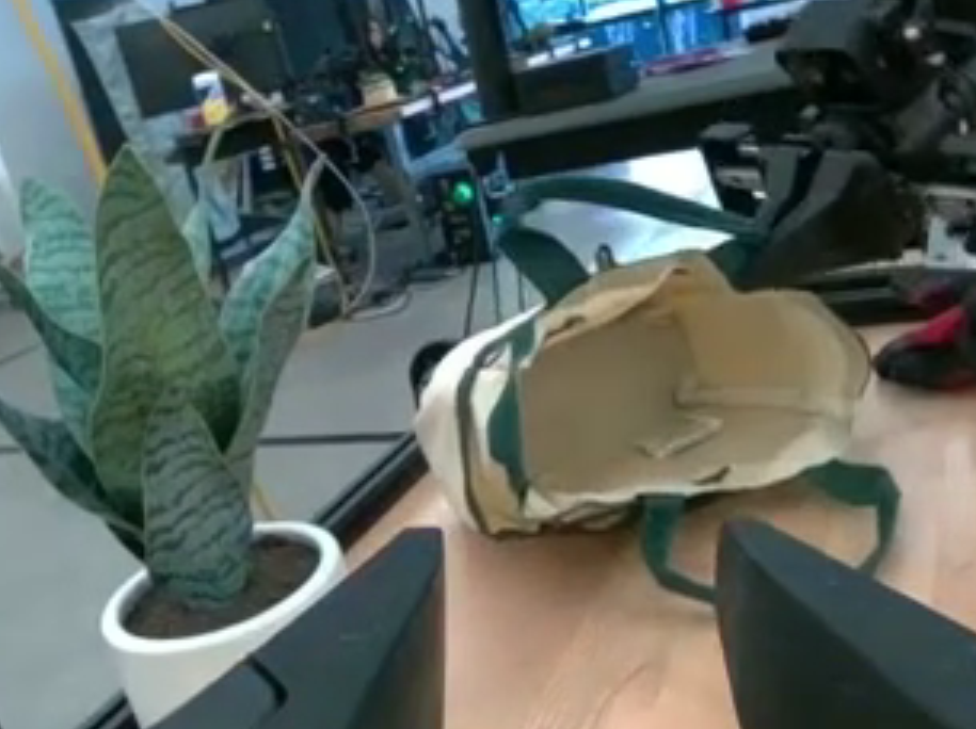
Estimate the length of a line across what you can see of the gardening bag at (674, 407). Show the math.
Real size ≈ 15.4 cm
Endpoints: (640, 517), (735, 215)
Size in the image = √((735 - 640)² + (517 - 215)²) = 317 px
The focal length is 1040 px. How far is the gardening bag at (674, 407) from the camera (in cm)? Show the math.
Distance from the camera = focal length × real size / size in the image = 1040 × 15.4 / 317 = 50.5 cm
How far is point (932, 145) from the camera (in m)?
0.479
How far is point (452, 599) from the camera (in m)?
0.496
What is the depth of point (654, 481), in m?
0.518
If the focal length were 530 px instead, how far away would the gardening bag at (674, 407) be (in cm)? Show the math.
Distance from the camera = focal length × real size / size in the image = 530 × 15.4 / 317 = 25.7 cm
